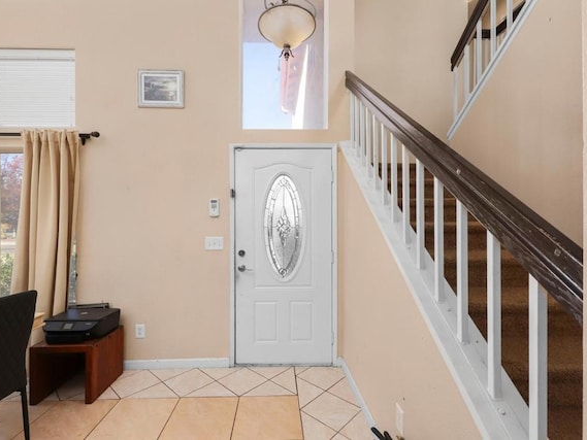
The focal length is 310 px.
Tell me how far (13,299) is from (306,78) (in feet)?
11.3

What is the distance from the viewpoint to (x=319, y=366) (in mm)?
2779

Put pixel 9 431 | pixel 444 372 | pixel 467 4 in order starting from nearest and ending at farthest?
pixel 444 372 → pixel 9 431 → pixel 467 4

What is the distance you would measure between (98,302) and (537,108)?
3844mm

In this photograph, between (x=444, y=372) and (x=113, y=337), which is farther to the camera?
(x=113, y=337)

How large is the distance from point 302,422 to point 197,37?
3.23m

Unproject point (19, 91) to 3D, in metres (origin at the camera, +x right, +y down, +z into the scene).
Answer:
(-2.51, -1.18, 2.71)

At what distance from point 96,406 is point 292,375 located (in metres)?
1.50

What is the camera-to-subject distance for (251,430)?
199 cm

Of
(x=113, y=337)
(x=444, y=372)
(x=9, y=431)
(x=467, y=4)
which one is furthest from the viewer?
(x=467, y=4)

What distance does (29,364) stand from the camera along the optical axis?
223cm

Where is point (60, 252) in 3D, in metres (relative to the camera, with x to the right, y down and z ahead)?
(-1.97, 0.28, 2.51)

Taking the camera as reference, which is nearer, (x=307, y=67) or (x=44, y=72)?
(x=44, y=72)

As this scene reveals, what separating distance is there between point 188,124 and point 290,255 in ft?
4.95

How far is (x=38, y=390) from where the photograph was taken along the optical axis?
7.26ft

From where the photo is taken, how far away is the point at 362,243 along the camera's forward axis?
2.17m

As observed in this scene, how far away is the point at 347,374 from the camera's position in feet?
8.52

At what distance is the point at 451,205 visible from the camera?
7.89 feet

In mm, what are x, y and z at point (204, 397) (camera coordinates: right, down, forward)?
(-681, 1356, 2320)

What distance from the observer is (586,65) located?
558 millimetres

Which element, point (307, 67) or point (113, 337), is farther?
point (307, 67)

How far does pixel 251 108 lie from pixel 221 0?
0.97 metres

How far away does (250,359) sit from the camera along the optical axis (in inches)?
109
